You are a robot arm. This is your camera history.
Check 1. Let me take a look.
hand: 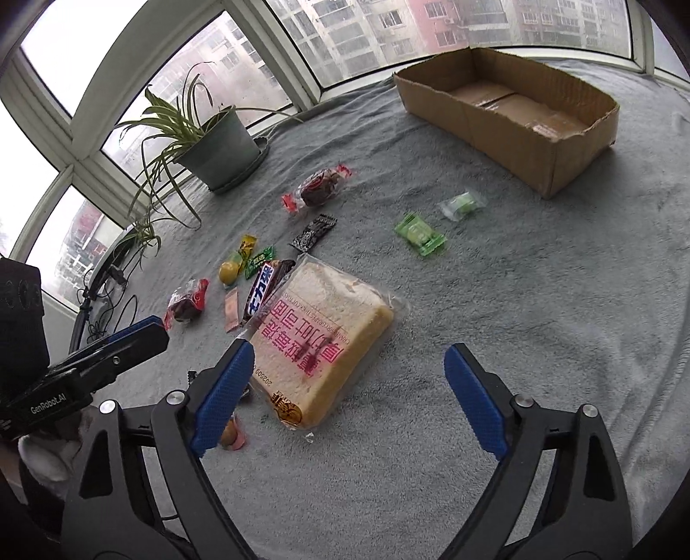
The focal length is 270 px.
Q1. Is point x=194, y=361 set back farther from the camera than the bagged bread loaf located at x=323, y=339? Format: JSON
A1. {"answer": true}

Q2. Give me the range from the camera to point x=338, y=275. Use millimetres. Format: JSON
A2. {"answer_mm": 192}

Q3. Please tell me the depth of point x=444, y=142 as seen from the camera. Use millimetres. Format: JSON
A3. {"answer_mm": 263}

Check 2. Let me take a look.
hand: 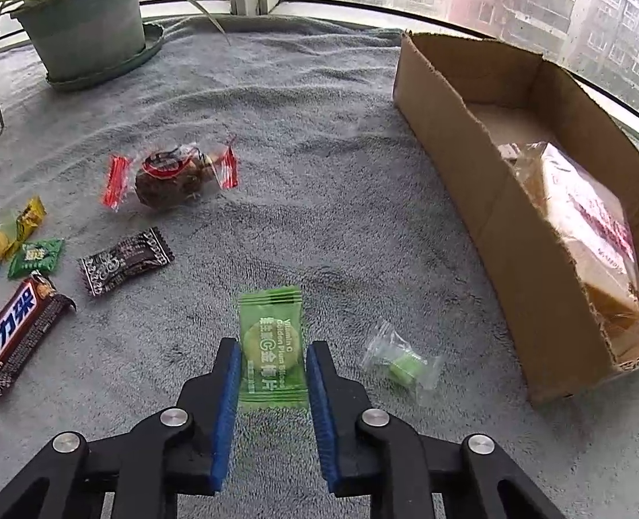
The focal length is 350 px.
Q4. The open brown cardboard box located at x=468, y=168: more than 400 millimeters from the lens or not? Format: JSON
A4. {"answer": false}

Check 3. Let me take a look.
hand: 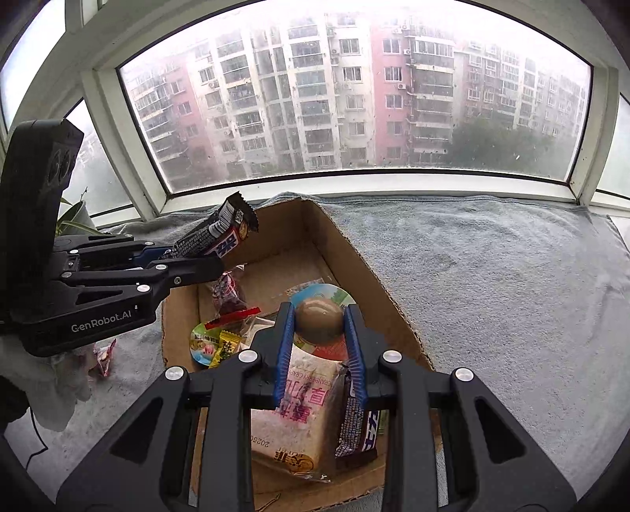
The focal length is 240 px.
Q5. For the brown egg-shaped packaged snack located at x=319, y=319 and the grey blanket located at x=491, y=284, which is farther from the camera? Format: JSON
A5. {"answer": "grey blanket"}

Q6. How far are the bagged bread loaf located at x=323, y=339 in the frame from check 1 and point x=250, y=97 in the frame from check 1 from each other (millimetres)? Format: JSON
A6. {"answer_mm": 561}

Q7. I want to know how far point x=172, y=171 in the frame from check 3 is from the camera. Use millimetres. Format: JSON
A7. {"answer_mm": 369}

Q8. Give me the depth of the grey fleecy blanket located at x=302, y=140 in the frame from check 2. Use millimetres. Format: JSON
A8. {"answer_mm": 229}

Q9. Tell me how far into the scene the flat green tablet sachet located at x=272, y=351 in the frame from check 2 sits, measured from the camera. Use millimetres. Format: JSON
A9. {"answer_mm": 118}

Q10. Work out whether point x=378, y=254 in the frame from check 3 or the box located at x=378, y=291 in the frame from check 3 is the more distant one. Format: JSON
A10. {"answer": "point x=378, y=254 in the frame from check 3"}

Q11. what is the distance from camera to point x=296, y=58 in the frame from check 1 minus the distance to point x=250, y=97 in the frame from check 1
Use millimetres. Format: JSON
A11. {"answer_mm": -90}

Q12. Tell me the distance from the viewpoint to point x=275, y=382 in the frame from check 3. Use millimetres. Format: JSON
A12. {"answer_mm": 70}

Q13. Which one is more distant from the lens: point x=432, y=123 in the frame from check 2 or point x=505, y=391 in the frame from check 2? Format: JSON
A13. {"answer": "point x=432, y=123 in the frame from check 2"}

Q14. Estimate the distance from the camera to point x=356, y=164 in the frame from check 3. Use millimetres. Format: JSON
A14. {"answer_mm": 348}

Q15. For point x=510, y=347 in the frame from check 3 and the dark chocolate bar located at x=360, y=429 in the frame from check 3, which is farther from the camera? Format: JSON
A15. {"answer": "point x=510, y=347 in the frame from check 3"}

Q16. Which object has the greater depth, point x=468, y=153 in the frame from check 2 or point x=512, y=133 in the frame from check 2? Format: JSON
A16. {"answer": "point x=512, y=133 in the frame from check 2"}

